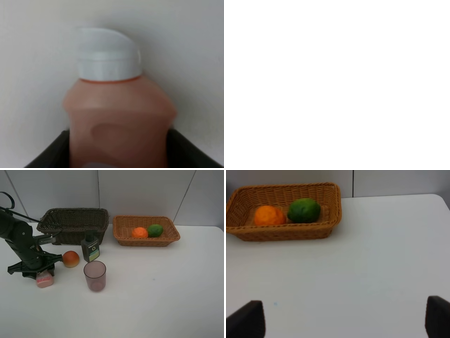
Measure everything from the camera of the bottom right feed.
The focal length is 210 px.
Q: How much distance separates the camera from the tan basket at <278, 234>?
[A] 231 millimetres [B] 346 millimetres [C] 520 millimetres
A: [C]
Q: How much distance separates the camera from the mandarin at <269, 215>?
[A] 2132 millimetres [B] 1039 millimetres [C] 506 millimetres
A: [C]
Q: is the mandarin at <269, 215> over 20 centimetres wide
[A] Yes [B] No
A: [B]
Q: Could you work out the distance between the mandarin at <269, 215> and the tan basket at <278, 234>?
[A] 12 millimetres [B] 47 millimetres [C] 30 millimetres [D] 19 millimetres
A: [B]
